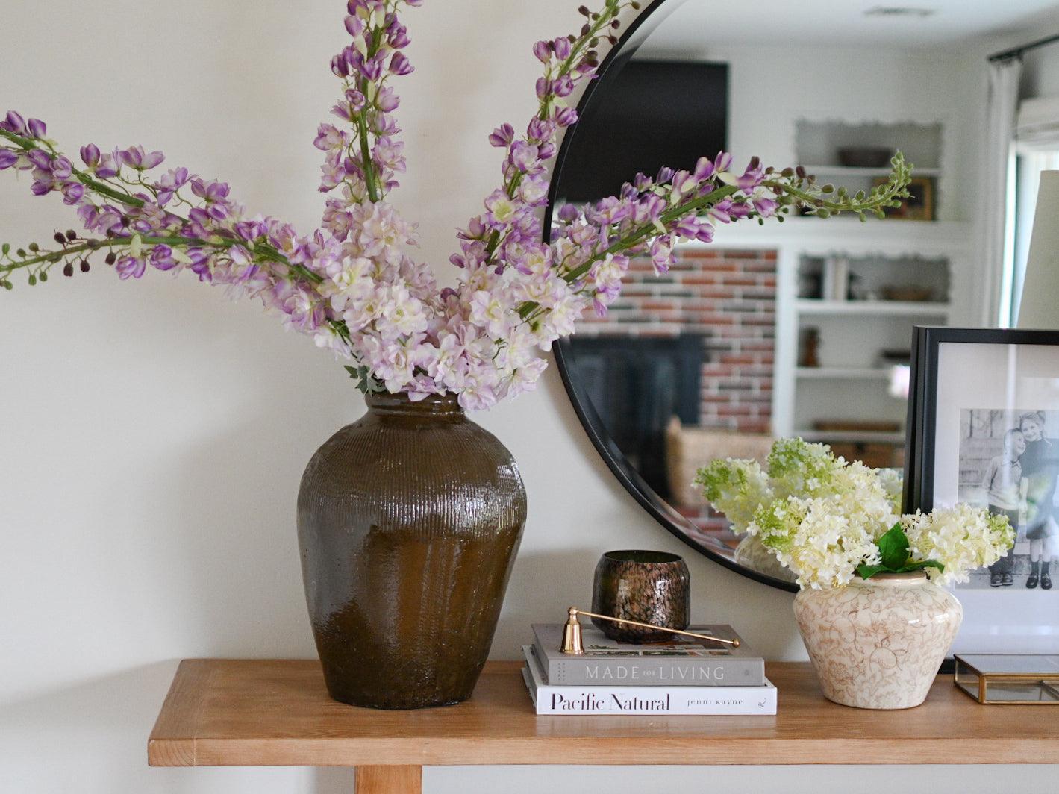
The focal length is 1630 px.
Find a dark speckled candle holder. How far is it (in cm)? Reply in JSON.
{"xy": [641, 594], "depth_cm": 199.2}
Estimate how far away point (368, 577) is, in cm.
187.1
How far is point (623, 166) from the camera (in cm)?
217.5
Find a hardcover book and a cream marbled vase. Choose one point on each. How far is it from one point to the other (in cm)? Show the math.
Hardcover book: at (643, 698), depth ≈ 191.2 cm
Cream marbled vase: at (879, 639), depth ≈ 192.9 cm
Gap in the image plane ≈ 28.8 cm
Depth gap = 192.9 − 191.2 = 1.7 cm
Straight-line distance = √(gap in the image plane² + depth gap²) = √(28.8² + 1.7²) = 28.9 cm
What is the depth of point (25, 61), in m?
2.104
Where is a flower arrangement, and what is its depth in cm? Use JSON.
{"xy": [847, 518], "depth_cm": 200.4}
